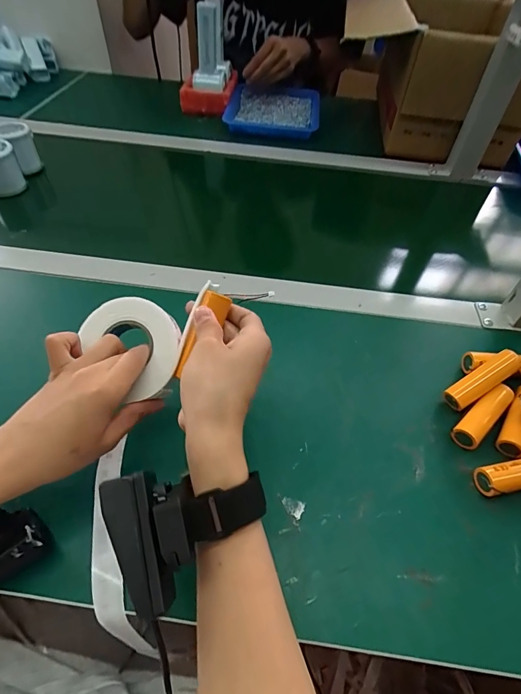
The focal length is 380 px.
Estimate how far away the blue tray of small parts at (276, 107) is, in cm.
74.0
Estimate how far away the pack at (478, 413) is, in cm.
34.0
